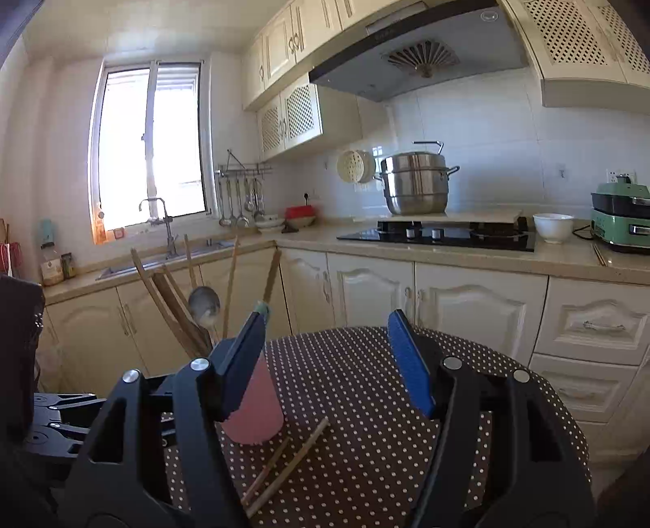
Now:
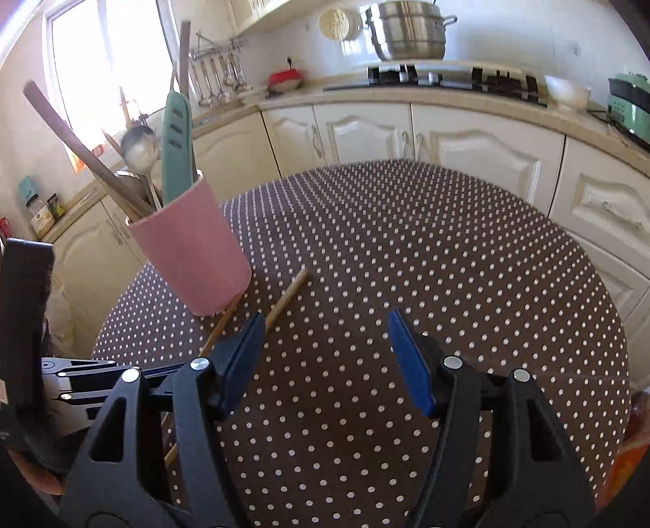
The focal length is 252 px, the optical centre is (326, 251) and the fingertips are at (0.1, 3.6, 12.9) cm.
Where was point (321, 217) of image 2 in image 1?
[340, 378]
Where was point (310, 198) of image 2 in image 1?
[329, 360]
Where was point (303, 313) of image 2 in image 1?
[327, 451]
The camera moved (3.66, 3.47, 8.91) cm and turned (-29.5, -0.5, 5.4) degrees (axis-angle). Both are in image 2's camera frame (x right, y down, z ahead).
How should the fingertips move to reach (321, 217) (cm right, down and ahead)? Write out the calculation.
Same point in image 1: (340, 378)
Lens distortion: small
Without the rotation = (340, 378) rotated by (29.5, 0.5, -5.4) degrees = (346, 237)
Shift in x = 346 − 321 = 25 px
Pixels from centre = 346 − 326 = 20 px
Depth = (focal length × move right − pixels from centre × move ahead) ÷ shift = (252 × 3.66 − 20 × 8.91) ÷ 25 = (922.32 − 178.2) ÷ 25 = 744.12 ÷ 25 = 29.8 cm
Right of the camera = (x − centre x) × depth ÷ focal length = (321 − 326) × 29.8 ÷ 252 = -0.6 cm
Down from the camera = (y − centre y) × depth ÷ focal length = (217 − 251) × 29.8 ÷ 252 = -4.0 cm
Offset = (right, down, depth) − fingertips = (-0.6, -4.0, 29.8) − (0.1, 3.6, 12.9) = (-0.7, -7.6, 16.9) cm
Between the fingers? no
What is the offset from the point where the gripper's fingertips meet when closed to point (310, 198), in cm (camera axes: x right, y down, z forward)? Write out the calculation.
Same point in image 1: (329, 360)
Lens distortion: too large to triangulate
Depth by eye ≈ 33.2 cm
Right of the camera = (x − centre x) × depth ÷ focal length = (310 − 326) × 33.2 ÷ 252 = -2.1 cm
Down from the camera = (y − centre y) × depth ÷ focal length = (198 − 251) × 33.2 ÷ 252 = -7.0 cm
Offset = (right, down, depth) − fingertips = (-2.1, -7.0, 33.2) − (0.1, 3.6, 12.9) = (-2.2, -10.6, 20.3) cm
Between the fingers? no
